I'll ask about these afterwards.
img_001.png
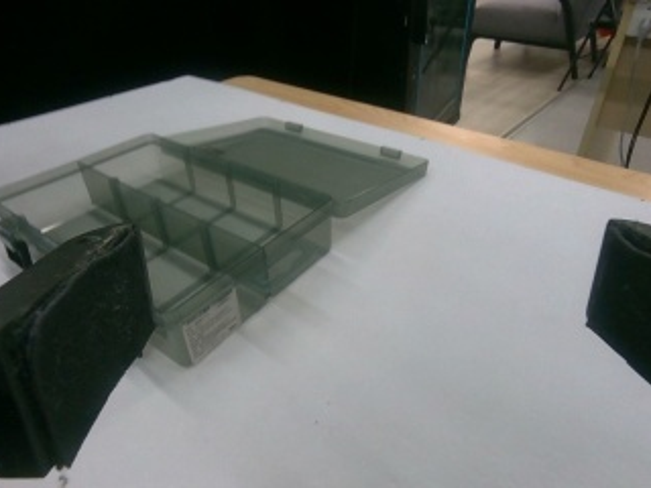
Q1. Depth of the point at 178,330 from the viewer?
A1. 21.0cm

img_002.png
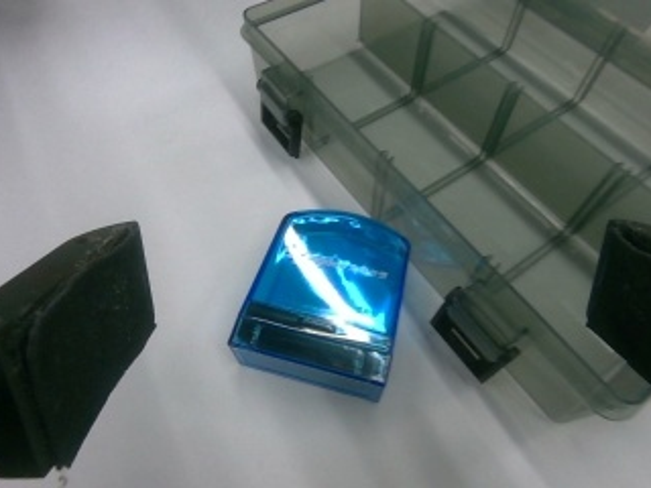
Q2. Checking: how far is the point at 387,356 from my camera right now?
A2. 13.6cm

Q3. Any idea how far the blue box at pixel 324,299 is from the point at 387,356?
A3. 2.7cm

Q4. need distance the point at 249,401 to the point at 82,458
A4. 5.3cm

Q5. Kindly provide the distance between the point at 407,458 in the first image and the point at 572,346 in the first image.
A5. 10.9cm

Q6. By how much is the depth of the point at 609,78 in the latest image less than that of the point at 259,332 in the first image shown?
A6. 4.9cm

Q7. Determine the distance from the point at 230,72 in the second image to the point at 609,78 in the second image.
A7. 18.3cm

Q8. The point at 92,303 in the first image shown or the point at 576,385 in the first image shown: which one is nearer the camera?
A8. The point at 92,303 in the first image shown

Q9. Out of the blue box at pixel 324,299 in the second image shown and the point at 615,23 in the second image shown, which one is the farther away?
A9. The point at 615,23 in the second image shown

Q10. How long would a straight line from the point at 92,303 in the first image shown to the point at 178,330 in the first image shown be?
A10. 14.8cm

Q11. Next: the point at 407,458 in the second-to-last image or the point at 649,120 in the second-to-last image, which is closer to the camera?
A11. The point at 407,458 in the second-to-last image

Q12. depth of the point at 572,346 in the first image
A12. 22.6cm

